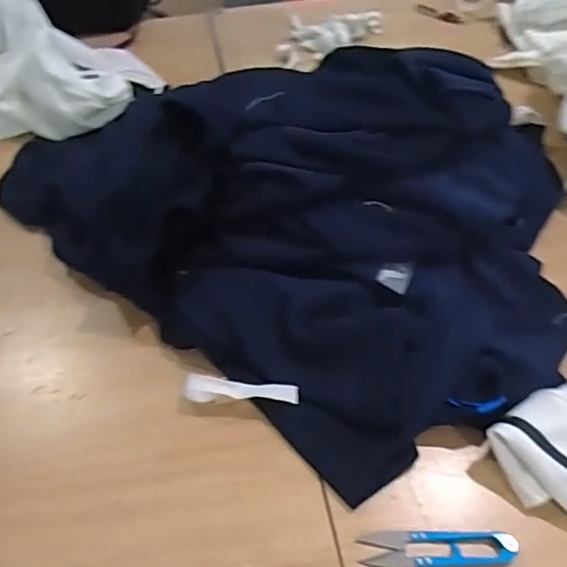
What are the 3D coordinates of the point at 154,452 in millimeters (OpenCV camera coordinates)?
(-117, 154, 479)

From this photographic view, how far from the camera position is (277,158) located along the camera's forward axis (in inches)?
21.06

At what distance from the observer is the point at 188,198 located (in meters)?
0.532

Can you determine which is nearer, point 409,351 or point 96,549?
point 96,549

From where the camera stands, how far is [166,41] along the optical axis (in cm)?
100.8

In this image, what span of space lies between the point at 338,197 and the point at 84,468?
0.341 meters

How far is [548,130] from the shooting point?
2.546ft

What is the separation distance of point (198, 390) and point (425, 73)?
0.360 meters

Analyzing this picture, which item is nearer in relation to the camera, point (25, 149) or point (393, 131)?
point (393, 131)

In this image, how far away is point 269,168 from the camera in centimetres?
53.4

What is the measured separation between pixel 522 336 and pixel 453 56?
0.270 m

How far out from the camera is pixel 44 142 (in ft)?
2.427

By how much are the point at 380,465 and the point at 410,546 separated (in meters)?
0.067

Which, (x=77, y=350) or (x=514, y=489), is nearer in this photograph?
(x=514, y=489)

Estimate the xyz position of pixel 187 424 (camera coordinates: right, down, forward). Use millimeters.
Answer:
(-91, 133, 501)

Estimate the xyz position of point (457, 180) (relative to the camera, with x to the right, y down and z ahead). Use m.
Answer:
(0.159, -0.093, 0.521)

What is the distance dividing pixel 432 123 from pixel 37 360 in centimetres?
45.4

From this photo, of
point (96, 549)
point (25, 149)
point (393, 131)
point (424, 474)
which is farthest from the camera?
point (25, 149)

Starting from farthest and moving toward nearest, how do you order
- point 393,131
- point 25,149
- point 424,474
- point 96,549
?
point 25,149 > point 393,131 > point 424,474 > point 96,549

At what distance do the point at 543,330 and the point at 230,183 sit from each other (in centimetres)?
33.8

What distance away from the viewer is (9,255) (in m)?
0.638

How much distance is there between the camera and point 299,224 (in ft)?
1.724

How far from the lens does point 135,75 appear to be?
82.5 centimetres
